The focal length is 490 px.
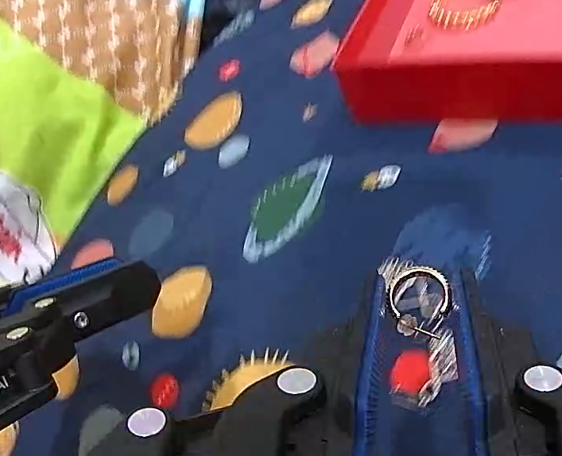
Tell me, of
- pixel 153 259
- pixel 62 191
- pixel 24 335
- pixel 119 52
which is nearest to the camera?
pixel 24 335

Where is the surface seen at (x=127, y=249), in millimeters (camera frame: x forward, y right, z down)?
(351, -114, 17)

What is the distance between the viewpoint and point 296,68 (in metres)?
0.384

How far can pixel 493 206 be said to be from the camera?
0.233m

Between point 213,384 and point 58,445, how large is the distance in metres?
0.132

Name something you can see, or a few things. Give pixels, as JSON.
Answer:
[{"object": "hoop earring", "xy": [417, 299]}]

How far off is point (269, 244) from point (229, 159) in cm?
9.0

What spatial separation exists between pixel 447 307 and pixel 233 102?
0.252 meters

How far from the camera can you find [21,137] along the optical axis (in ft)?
1.428

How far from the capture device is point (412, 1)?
365 millimetres

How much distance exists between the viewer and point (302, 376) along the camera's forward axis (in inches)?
3.34

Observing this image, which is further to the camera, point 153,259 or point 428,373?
point 153,259

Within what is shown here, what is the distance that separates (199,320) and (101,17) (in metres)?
0.404

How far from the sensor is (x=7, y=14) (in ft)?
1.508

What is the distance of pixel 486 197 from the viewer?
0.238 m

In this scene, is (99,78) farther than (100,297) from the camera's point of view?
Yes

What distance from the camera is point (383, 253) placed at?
25.1 cm

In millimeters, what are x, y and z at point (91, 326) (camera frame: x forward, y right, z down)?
(158, -66, 34)
